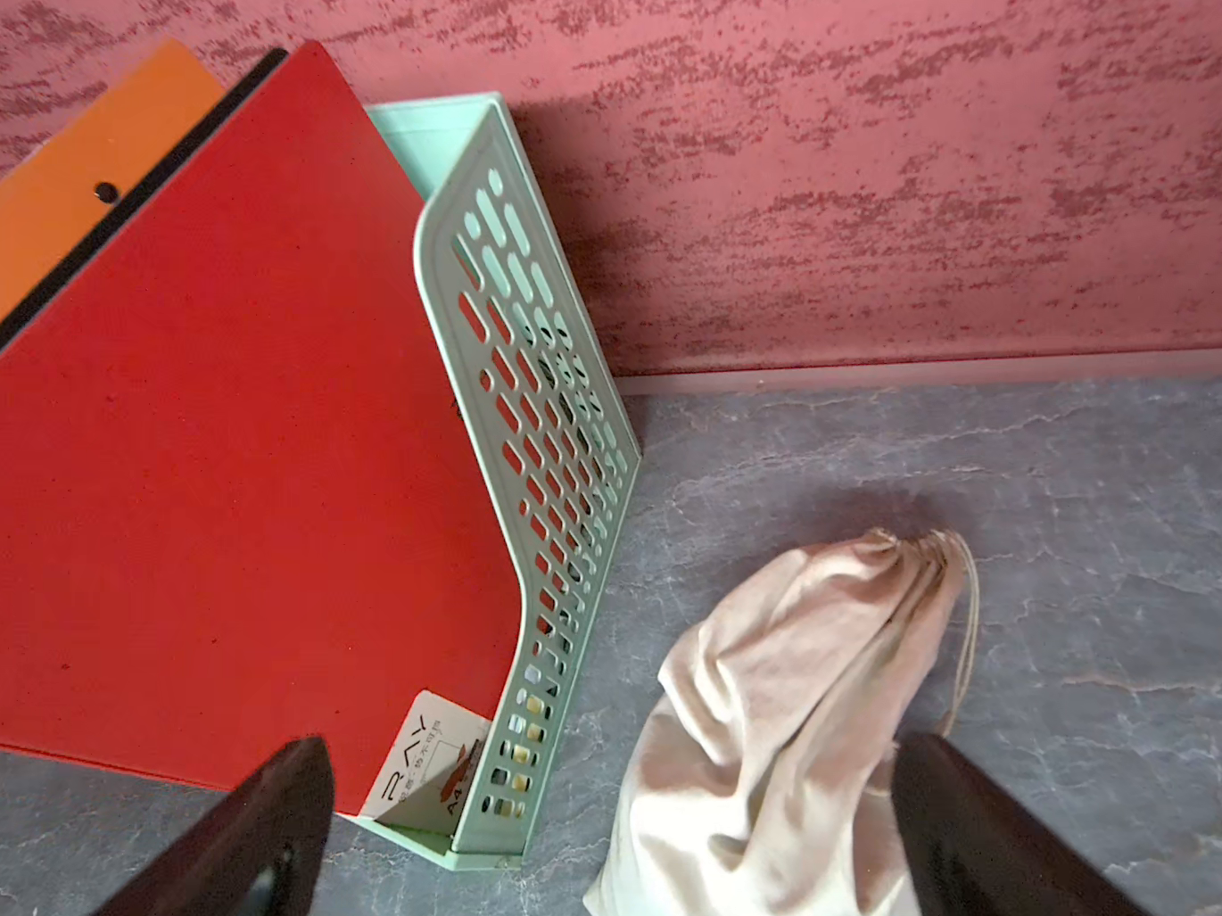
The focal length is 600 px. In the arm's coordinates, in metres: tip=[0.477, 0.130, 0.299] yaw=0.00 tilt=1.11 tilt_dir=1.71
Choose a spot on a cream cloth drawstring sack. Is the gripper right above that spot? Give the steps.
Cream cloth drawstring sack: at (753, 875)
Spot straight below the gripper: (731, 848)
Offset right in the image ≈ 0.009 m
Offset up in the image ≈ -0.009 m
Image right, in the arm's axes = (cos(yaw), sin(yaw)) = (cos(0.00), sin(0.00)) = (1.000, 0.000)
Image up, in the arm's axes = (-sin(yaw), cos(yaw)) = (0.000, 1.000)
Move = offset right × image right + offset up × image up = 0.009 × (1.000, 0.000) + (-0.009) × (0.000, 1.000) = (0.009, -0.009) m
New position = tip + move = (0.477, 0.130) + (0.009, -0.009) = (0.486, 0.121) m
Distance to move = √(0.009² + (-0.009)²) = 0.013 m
Lined up (within 0.02 m)? 0.013 < 0.02, so yes
